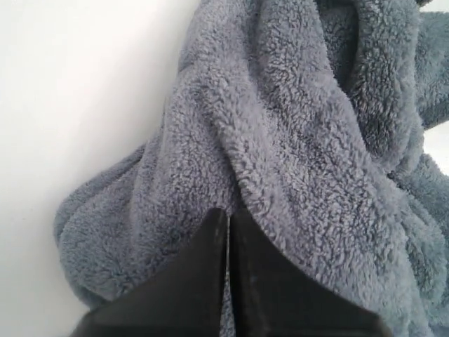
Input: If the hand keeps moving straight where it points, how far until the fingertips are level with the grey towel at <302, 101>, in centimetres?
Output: 5.0 cm
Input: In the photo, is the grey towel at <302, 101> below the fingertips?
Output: no
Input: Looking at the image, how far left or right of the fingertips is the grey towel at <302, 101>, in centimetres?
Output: right by 3.3 cm
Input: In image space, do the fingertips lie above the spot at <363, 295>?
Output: yes
